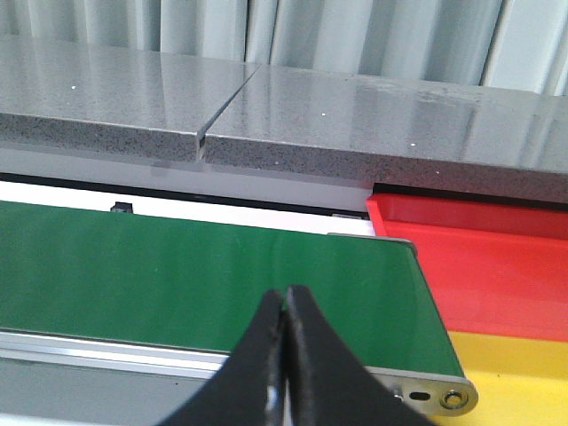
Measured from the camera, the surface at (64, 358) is 25.6 cm away.
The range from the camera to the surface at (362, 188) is 54.8 cm.
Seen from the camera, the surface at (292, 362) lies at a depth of 9.0 cm.
